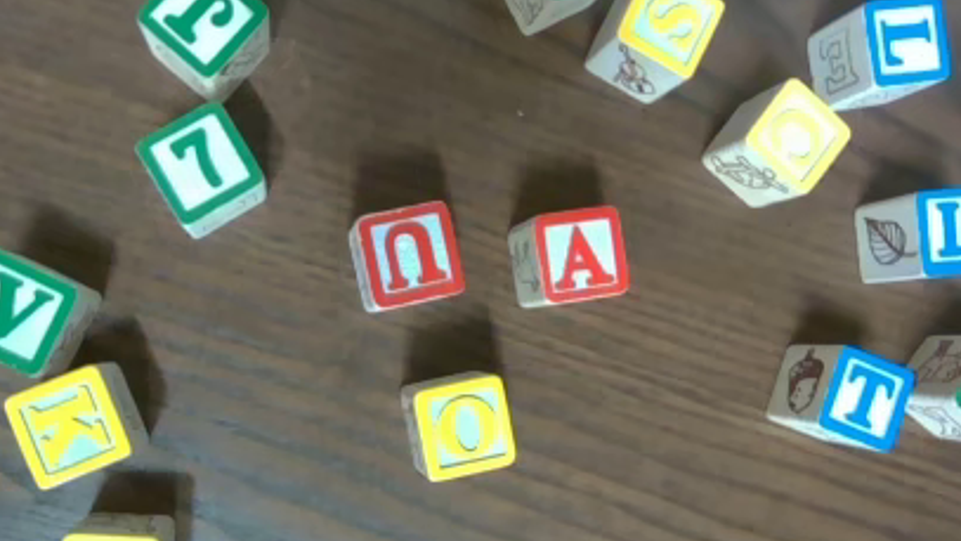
**If the green cube @ (194, 152) were shoved straight away from the yellow cube @ (456, 409), which way would it slide in the camera's view, left or right?**
left

**Does the yellow cube @ (456, 409) sit sideways between the green cube @ (194, 152) and the image's left edge?**
no

**Counting pixel rows from the top of the image, which of the green cube @ (194, 152) or the yellow cube @ (456, 409) has the higher row index?**
the yellow cube

